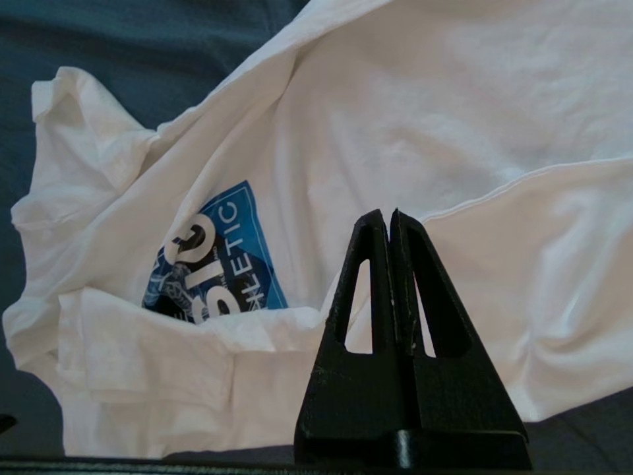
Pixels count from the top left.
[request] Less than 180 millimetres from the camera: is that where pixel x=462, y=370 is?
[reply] Yes.
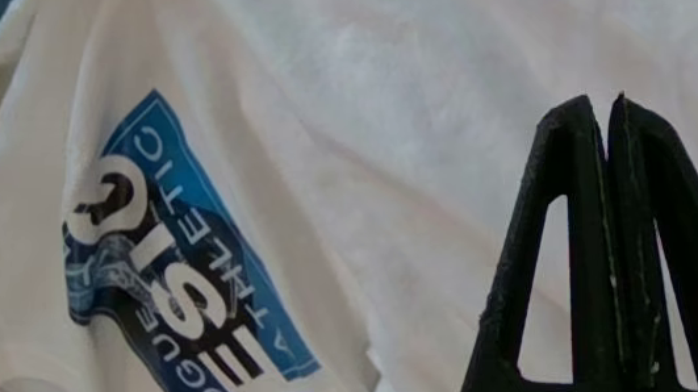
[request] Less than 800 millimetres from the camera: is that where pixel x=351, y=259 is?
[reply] Yes.
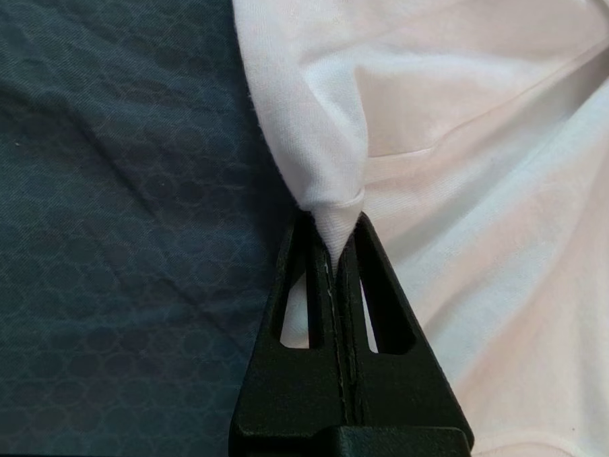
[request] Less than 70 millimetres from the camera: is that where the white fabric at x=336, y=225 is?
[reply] No.
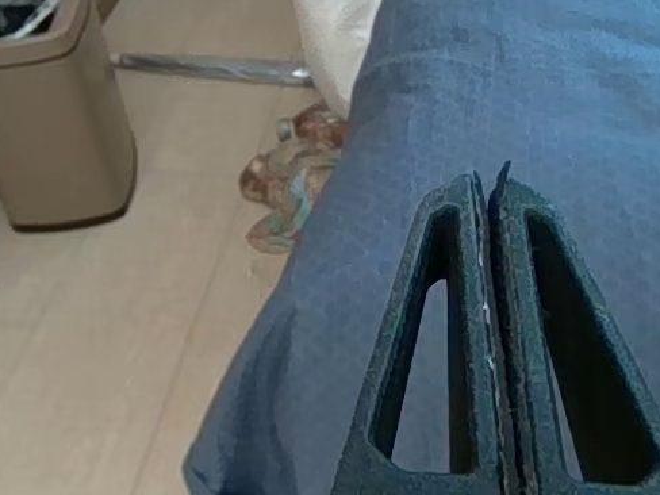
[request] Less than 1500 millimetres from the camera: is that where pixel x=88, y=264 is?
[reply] Yes.
